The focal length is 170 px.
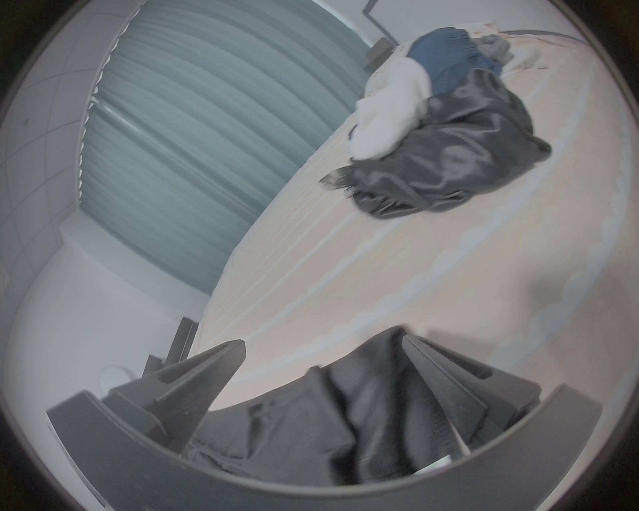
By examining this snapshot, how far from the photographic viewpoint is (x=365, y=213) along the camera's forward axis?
0.760 feet

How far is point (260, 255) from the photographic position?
0.554 metres

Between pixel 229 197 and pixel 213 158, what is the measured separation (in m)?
0.378

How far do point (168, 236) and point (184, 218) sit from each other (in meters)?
0.375

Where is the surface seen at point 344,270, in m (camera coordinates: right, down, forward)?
(0.030, 0.018, 0.204)

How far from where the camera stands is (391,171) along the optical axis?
162 millimetres

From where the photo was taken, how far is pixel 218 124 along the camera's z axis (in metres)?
1.011

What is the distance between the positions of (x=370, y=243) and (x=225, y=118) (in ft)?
4.966

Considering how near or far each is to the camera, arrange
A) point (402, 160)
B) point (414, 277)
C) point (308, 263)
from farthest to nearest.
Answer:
point (308, 263) → point (402, 160) → point (414, 277)

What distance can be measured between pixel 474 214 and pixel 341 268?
0.495ft

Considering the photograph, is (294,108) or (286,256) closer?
(286,256)

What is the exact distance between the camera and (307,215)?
15.98 inches

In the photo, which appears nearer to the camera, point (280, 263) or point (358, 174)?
point (358, 174)

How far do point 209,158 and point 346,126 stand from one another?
1.160 metres

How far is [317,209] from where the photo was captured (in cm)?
37.8

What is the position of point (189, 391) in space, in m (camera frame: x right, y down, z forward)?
(-0.047, 0.049, 0.043)

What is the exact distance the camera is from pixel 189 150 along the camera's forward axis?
1.091 meters

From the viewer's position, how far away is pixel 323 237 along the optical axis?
28.6 cm

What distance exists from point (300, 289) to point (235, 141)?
1436 millimetres

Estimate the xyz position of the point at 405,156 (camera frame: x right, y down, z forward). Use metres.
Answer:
(0.095, -0.110, 0.164)

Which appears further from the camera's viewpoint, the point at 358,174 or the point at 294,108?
the point at 294,108

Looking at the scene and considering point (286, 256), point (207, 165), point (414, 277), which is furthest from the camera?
point (207, 165)

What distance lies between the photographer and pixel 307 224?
1.234 ft
